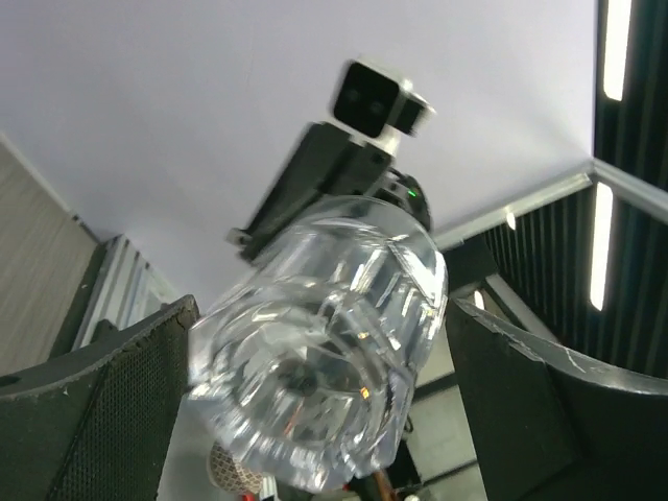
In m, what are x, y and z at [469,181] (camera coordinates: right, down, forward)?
(0.278, -0.149, 0.849)

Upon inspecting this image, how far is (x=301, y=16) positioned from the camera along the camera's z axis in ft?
1.990

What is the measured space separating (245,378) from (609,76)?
112.96 inches

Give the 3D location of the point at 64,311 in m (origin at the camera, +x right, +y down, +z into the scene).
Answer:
(-0.335, 0.073, 0.501)

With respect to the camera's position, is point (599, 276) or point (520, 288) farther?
point (520, 288)

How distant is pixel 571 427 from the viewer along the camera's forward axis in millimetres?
73

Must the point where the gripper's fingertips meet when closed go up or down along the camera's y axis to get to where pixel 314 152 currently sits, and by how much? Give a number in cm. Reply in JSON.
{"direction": "up", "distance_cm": 7.6}

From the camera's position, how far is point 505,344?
99 millimetres

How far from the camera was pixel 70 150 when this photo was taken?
636 mm

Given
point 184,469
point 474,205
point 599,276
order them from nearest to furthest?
1. point 184,469
2. point 474,205
3. point 599,276

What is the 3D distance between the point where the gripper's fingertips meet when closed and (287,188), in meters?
0.084

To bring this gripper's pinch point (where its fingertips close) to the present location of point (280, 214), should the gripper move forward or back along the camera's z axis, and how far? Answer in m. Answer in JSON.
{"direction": "forward", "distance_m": 0.047}

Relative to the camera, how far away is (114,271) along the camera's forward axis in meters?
0.653

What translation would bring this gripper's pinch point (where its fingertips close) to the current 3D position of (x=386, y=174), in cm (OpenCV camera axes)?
(3.4, -6.5, 9.8)

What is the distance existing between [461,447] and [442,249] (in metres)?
3.341

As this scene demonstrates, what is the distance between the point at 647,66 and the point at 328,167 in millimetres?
2554

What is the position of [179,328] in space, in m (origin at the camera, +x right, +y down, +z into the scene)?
(-0.048, 0.023, 0.127)

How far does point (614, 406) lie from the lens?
0.204ft

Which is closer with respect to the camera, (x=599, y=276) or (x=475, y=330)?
(x=475, y=330)

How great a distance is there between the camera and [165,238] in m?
0.764

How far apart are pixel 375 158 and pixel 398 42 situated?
1.651 ft

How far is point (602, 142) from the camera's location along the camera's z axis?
255.3cm

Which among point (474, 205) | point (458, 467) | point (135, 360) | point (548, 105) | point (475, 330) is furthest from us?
point (458, 467)

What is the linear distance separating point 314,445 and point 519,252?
15.221 feet

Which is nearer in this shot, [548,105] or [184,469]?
[184,469]

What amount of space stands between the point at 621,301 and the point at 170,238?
11.099 feet

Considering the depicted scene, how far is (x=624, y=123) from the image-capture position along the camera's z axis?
7.595 feet
